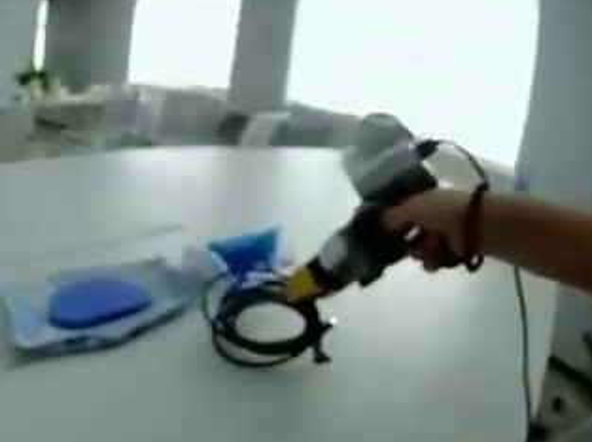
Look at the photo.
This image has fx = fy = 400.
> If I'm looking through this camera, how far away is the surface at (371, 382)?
0.359 m
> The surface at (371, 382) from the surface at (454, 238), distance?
0.158 m
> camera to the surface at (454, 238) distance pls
0.304 m
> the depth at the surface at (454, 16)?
2.103 m
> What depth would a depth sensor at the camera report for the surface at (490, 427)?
0.326 m
